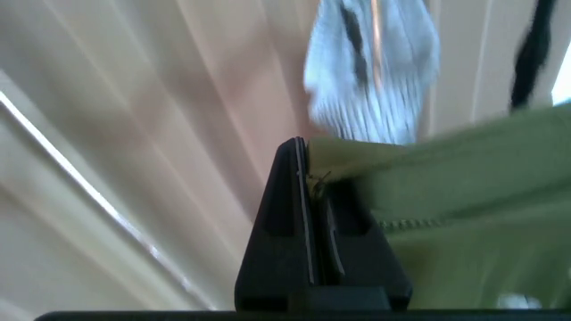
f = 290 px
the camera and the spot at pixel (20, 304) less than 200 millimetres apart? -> No.
